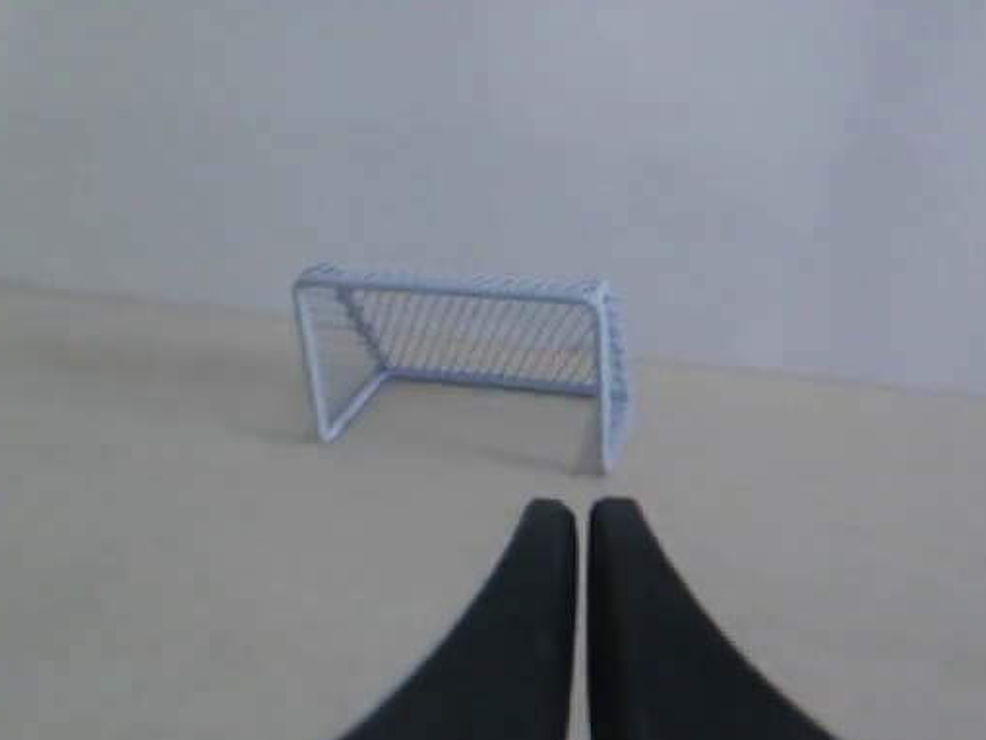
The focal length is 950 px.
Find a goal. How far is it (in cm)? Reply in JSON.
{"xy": [471, 359], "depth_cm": 75.6}
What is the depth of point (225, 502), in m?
0.610
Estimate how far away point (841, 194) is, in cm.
65.0
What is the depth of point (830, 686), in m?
0.461
